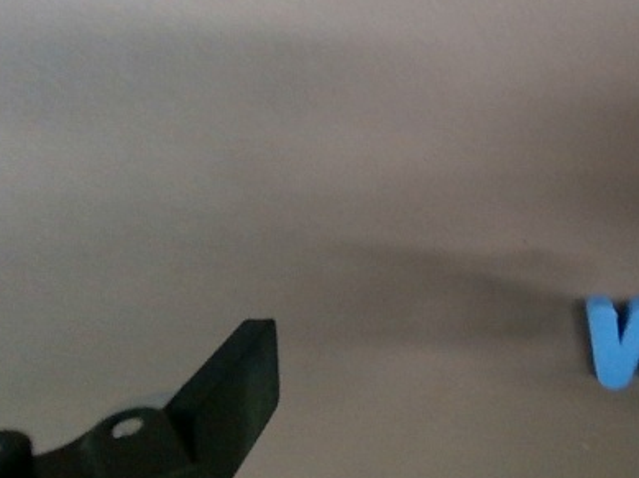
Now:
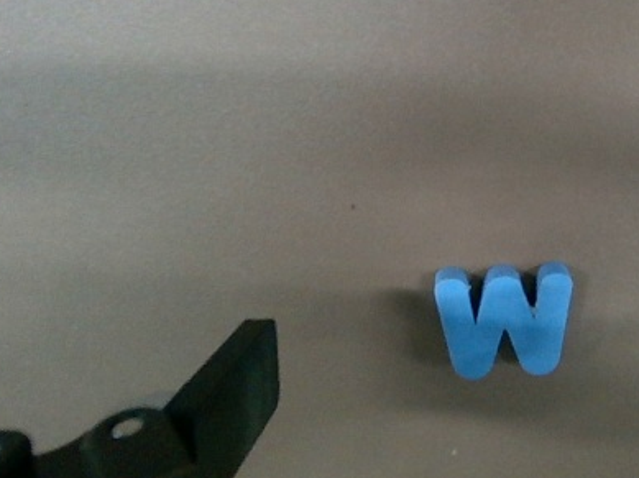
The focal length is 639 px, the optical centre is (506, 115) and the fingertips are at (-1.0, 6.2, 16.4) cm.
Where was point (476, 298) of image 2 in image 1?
[622, 323]
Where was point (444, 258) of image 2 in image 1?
[599, 290]
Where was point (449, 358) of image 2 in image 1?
[595, 370]
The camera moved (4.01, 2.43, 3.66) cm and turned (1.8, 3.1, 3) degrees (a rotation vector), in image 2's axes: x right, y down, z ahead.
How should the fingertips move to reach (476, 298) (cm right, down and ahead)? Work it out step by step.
Same point in image 1: (622, 323)
Lens distortion: small
With the camera's turn undone = (622, 323) rotated by (-1.8, -3.1, -3) degrees = (599, 338)
Parallax in x = 599 - 476 = 123 px
Pixels from centre = 599 - 506 = 93 px
Depth = (focal length × move right - pixels from centre × move ahead) / parallax = (639 × 4.01 - 93 × 3.66) / 123 = (2562.39 - 340.38) / 123 = 2222.01 / 123 = 18.1 cm
Right of the camera = (x - centre x) × depth / focal length = (476 - 506) × 18.1 / 639 = -0.8 cm
Down from the camera = (y - centre y) × depth / focal length = (298 - 115) × 18.1 / 639 = 5.2 cm
From the fingertips = (right, down, depth) - fingertips = (-0.8, 5.2, 18.1) - (-1.0, 6.2, 16.4) = (0.2, -1.0, 1.7) cm
Would the fingertips close on that exact spot? no
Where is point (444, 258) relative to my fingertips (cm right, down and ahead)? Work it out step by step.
Same point in image 1: (599, 290)
Lens distortion: small
With the camera's turn undone = (599, 290) rotated by (-1.8, -3.1, -3) degrees = (574, 306)
Parallax in x = 574 - 444 = 130 px
Pixels from centre = 574 - 506 = 68 px
Depth = (focal length × move right - pixels from centre × move ahead) / parallax = (639 × 4.01 - 68 × 3.66) / 130 = (2562.39 - 248.88) / 130 = 2313.51 / 130 = 17.8 cm
Right of the camera = (x - centre x) × depth / focal length = (444 - 506) × 17.8 / 639 = -1.7 cm
Down from the camera = (y - centre y) × depth / focal length = (258 - 115) × 17.8 / 639 = 4.0 cm
From the fingertips = (right, down, depth) - fingertips = (-1.7, 4.0, 17.8) - (-1.0, 6.2, 16.4) = (-0.7, -2.2, 1.4) cm
Would the fingertips close on that exact spot? no
